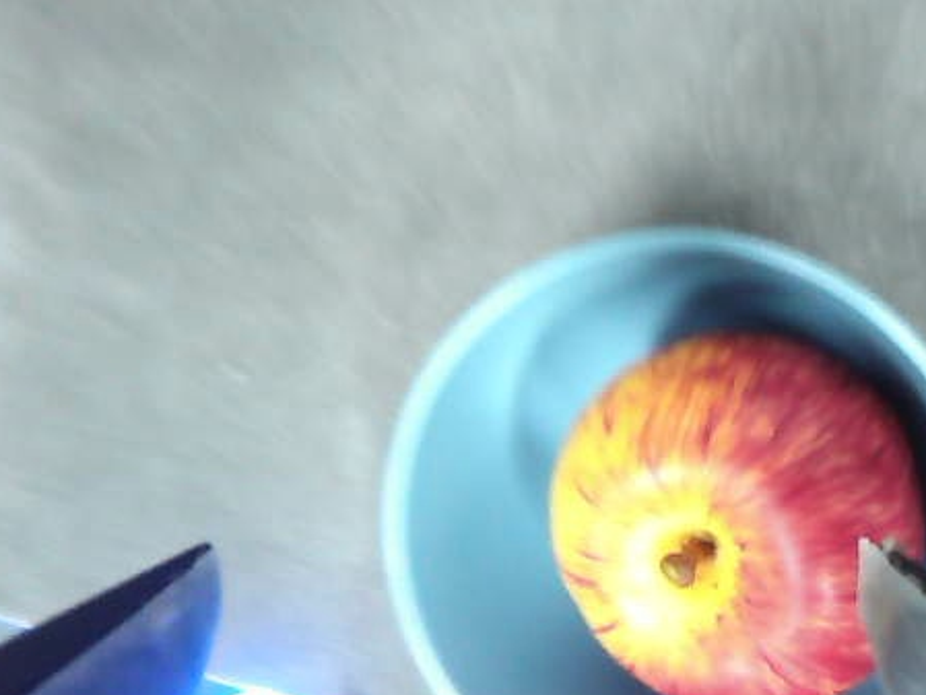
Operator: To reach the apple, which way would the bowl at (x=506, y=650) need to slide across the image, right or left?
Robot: Right.
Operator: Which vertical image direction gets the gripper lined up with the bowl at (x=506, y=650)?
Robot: Down.
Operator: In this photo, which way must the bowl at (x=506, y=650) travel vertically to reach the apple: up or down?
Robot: Up.
